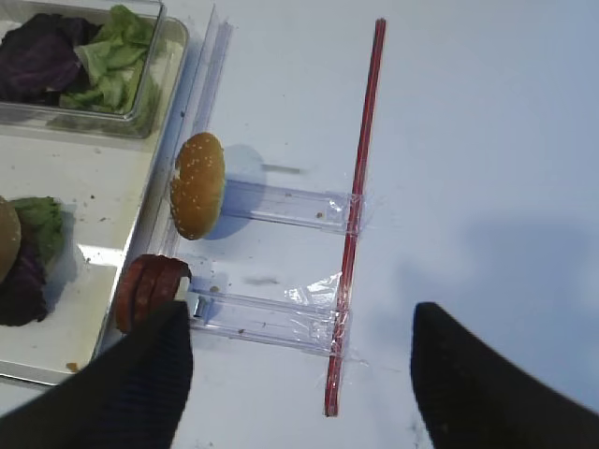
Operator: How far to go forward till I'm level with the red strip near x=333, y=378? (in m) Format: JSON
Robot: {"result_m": 0.206}
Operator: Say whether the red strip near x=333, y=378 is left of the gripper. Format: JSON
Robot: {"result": false}
